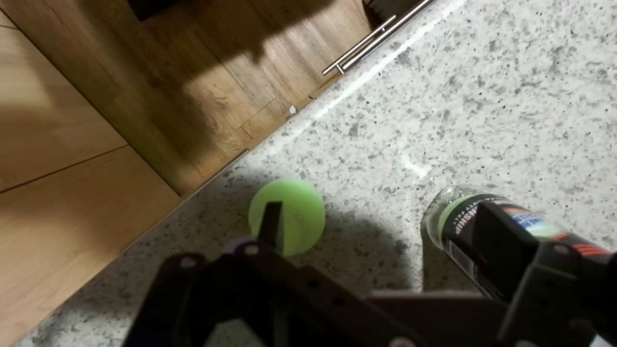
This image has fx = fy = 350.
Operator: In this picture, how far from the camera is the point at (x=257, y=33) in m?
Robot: 1.133 meters
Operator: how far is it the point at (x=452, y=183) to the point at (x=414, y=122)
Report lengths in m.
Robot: 0.075 meters
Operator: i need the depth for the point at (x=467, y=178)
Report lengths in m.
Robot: 0.352 meters
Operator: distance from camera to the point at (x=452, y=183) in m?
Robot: 0.353 meters
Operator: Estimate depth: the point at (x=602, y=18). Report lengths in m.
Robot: 0.325 meters
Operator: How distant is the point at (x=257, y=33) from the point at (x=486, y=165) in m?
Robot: 0.962 meters
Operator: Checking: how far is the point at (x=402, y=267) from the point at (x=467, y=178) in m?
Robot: 0.113 meters
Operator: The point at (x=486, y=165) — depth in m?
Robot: 0.351 meters
